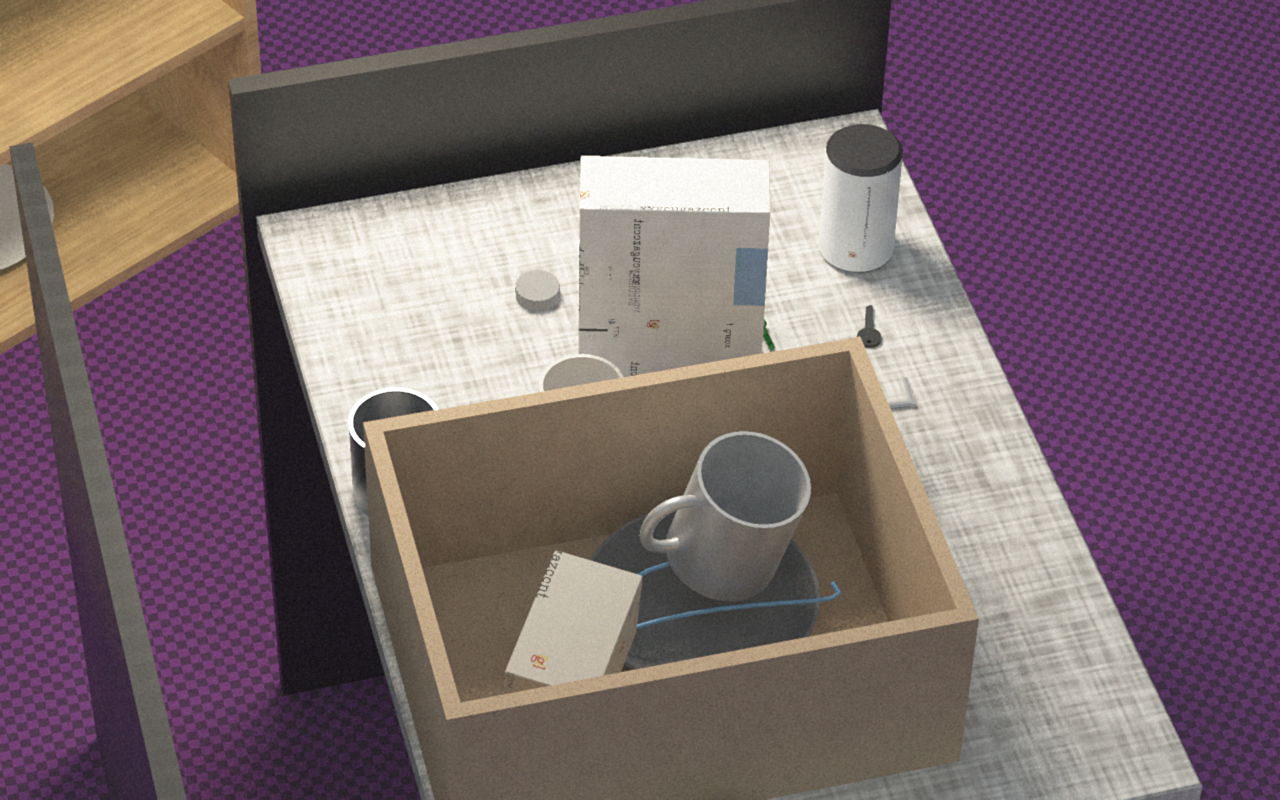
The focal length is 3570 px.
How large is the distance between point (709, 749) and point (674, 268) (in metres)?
0.439

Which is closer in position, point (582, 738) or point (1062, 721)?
point (582, 738)

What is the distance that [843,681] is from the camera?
2.639 metres

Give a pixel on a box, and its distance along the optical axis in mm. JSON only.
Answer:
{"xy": [672, 260], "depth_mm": 2891}

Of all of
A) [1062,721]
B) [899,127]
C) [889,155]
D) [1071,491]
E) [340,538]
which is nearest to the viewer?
[1062,721]

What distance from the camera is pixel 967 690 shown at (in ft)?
8.813

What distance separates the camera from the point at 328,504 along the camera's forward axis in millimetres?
3475

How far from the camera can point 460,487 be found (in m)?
2.814

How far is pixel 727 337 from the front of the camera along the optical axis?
9.693ft

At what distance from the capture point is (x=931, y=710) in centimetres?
269.3

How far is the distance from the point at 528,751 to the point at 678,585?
0.978 feet

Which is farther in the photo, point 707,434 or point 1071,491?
point 1071,491

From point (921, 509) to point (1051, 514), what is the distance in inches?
10.22

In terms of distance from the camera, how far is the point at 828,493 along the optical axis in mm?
2934

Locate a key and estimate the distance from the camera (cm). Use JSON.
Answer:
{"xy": [869, 332], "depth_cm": 306.4}

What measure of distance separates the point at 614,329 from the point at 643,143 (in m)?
0.343

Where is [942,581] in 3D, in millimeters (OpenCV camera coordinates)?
(225, 135, 2659)

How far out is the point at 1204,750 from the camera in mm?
3635

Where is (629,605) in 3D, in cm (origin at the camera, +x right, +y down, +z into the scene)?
(-0.8, 15.5, 268.8)
